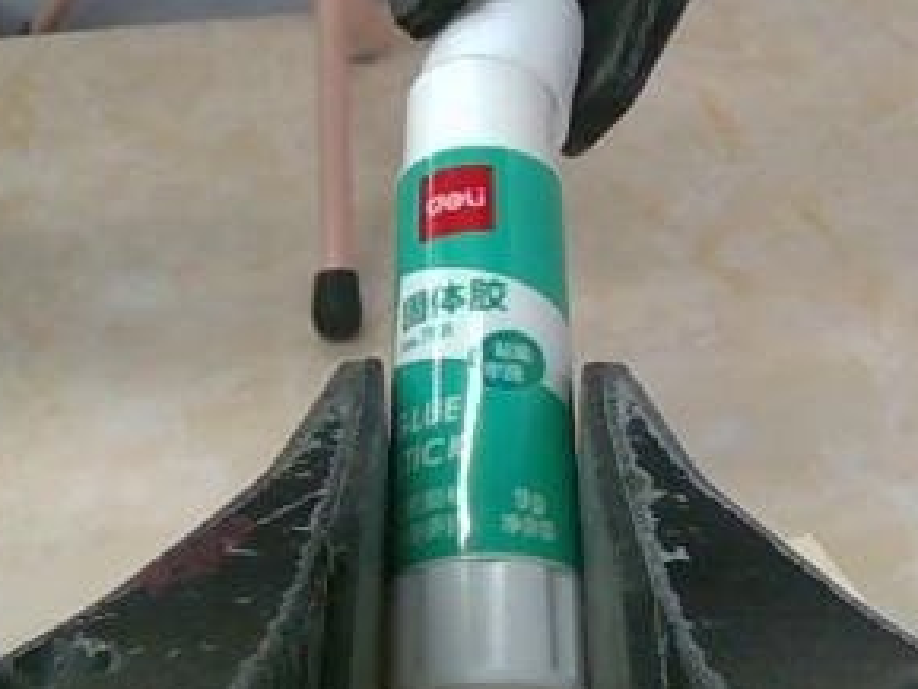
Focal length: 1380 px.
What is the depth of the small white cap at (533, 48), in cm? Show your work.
Real span: about 1.6 cm
Edge pixels: (463, 14), (577, 70)
Apparent span = sqrt((577 - 463)^2 + (70 - 14)^2) = 127 px
Depth = focal length * real span / apparent span = 1380 * 1.6 / 127 = 17.4 cm
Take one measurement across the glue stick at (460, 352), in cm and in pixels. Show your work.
Real span: about 1.8 cm
Edge pixels: (395, 352), (570, 352)
Apparent span = 570 - 395 = 175 px
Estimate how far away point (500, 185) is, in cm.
14.9
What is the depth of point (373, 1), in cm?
71.7
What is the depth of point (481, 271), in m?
0.142
